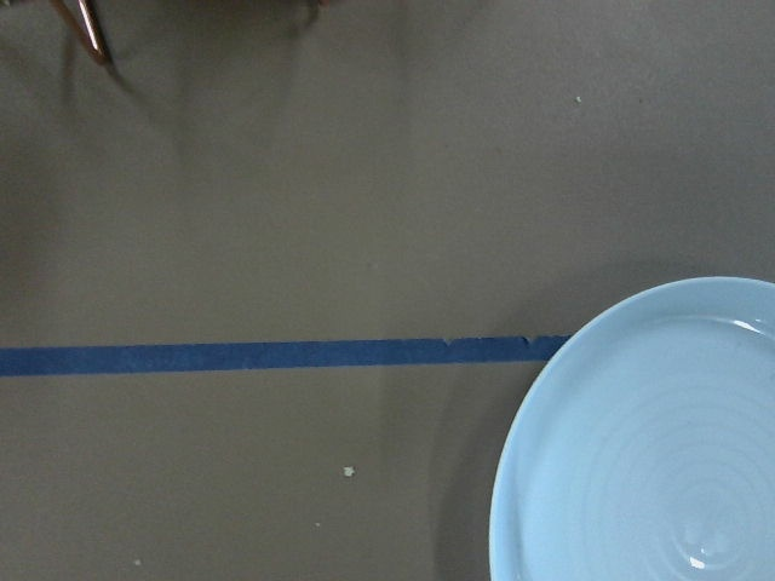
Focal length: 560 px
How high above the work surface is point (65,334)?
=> 0 millimetres
